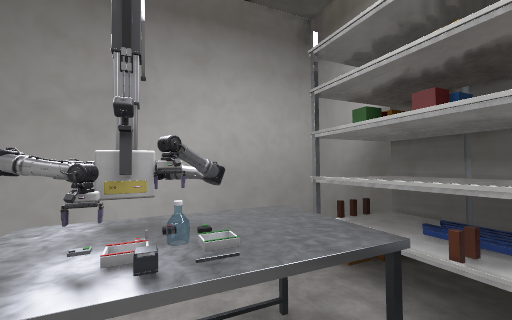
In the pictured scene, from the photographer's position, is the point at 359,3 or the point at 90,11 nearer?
the point at 90,11

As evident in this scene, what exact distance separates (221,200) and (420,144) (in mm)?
3121

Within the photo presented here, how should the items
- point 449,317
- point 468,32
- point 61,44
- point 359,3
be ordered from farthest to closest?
point 359,3 > point 61,44 > point 449,317 > point 468,32

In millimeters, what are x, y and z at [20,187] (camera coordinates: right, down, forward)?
(-3147, 367, 3237)

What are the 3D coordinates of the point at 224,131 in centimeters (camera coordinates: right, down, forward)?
(-57.7, -52.2, 443.5)

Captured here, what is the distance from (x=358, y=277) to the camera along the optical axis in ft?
7.824

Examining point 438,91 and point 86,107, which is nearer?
point 438,91

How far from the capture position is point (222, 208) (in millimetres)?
4379

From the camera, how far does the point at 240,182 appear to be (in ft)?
14.883

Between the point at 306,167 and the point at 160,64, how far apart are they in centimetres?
338.1

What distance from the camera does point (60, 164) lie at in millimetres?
870

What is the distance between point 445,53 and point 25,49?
4818 millimetres

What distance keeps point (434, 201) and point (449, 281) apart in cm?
85.5

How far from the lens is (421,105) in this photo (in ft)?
6.304

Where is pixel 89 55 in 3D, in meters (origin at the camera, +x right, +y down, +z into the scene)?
(-2.475, -1.553, 3.602)

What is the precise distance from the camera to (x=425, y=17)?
2.070 metres

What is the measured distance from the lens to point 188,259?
0.808 m

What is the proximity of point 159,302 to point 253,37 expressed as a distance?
4.962m

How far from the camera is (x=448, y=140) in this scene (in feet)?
8.655

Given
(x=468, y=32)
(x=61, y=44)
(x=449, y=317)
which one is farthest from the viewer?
(x=61, y=44)

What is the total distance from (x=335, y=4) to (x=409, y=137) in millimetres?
3264

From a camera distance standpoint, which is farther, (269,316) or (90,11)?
(90,11)

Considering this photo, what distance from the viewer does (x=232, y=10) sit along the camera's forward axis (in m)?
4.565
